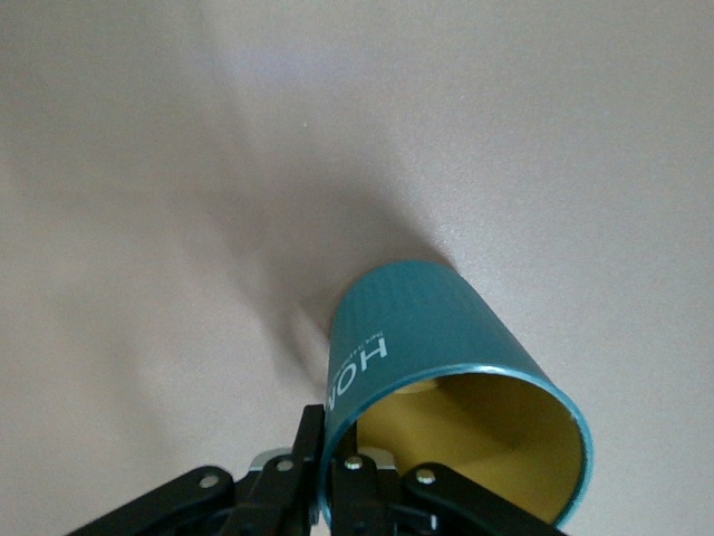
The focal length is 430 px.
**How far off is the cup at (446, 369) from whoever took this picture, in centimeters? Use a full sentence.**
The distance from the camera to the cup at (446, 369) is 11.3cm.

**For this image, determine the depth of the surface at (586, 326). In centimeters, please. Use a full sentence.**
Along the camera's viewing axis, the surface at (586, 326) is 23.7cm out.

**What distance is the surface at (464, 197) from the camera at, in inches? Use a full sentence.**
Seen from the camera, the surface at (464, 197) lies at a depth of 8.2in.

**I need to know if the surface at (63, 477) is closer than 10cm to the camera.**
No

